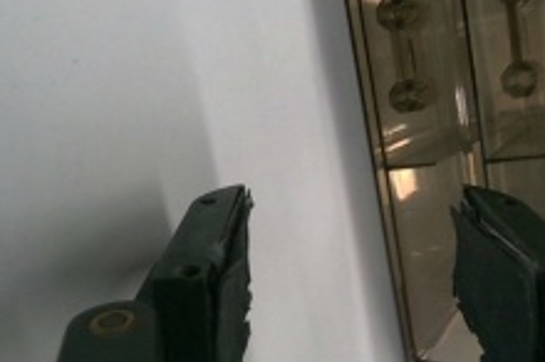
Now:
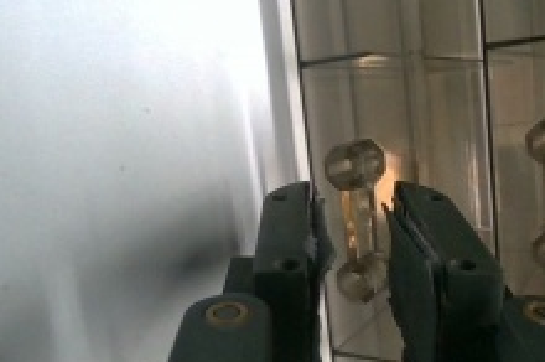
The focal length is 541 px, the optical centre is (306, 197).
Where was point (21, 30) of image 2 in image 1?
out of view
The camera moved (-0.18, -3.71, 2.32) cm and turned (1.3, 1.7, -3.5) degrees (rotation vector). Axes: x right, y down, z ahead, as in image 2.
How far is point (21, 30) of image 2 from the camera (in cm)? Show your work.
Match in image 1: out of view, so can't triangulate
Depth ≈ 7.6 cm
